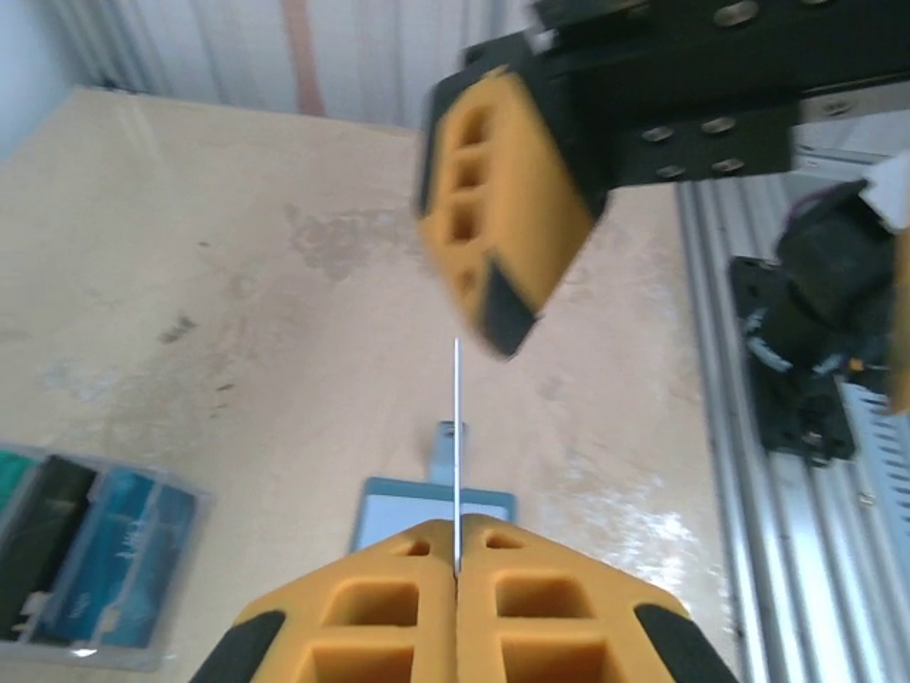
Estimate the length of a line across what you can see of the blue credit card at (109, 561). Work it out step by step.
Actual span ≈ 3.3 cm
Opposite edges: (74, 544), (129, 571)
Span in pixels = √((129 − 74)² + (571 − 544)²) = 61 px
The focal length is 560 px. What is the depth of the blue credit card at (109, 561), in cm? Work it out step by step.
Distance = focal length × actual span / span in pixels = 560 × 3.3 / 61 = 30.3 cm
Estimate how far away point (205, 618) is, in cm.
33.4
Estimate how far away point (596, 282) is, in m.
0.51
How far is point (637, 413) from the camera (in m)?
0.43
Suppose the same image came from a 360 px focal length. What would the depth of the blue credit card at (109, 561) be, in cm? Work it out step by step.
Distance = focal length × actual span / span in pixels = 360 × 3.3 / 61 = 19.5 cm
